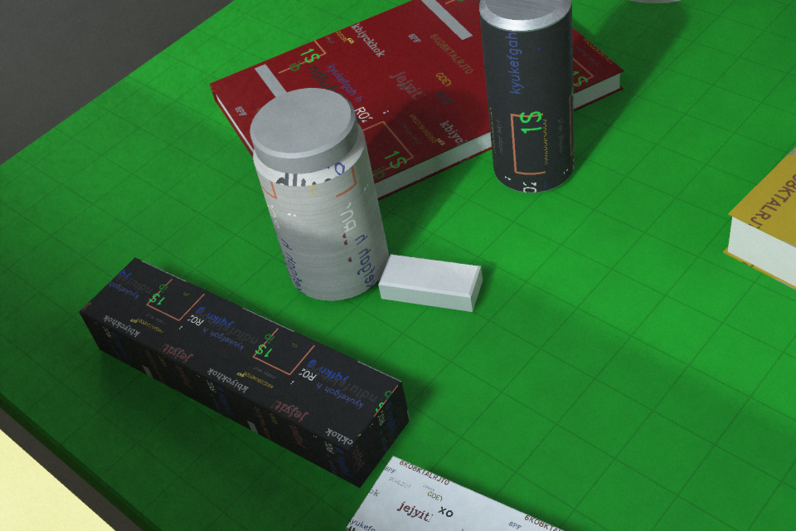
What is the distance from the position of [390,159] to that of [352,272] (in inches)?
4.33

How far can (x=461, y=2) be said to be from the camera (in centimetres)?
81.7

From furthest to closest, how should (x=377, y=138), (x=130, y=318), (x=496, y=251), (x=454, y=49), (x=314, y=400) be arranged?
1. (x=454, y=49)
2. (x=377, y=138)
3. (x=496, y=251)
4. (x=130, y=318)
5. (x=314, y=400)

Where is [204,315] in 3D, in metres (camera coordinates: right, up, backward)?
(-0.110, -0.029, -0.604)

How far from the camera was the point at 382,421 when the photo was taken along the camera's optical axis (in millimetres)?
553

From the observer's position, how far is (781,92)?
0.72 metres

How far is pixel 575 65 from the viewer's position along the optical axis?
0.74m

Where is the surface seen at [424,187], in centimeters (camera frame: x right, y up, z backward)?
(1.8, 5.2, -70.7)

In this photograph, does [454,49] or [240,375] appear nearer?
[240,375]

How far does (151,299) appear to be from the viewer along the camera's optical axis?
0.62m

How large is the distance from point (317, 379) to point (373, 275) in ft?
0.33

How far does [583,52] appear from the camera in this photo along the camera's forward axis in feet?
2.48

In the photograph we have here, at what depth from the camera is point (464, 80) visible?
0.75m

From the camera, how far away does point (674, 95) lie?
2.412 ft

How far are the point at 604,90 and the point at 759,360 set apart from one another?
0.802 ft

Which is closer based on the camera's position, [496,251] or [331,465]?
[331,465]

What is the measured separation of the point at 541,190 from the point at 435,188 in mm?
71

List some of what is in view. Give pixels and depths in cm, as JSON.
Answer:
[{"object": "can", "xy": [529, 91], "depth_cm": 62.3}, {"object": "jar", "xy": [320, 192], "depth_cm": 57.6}]
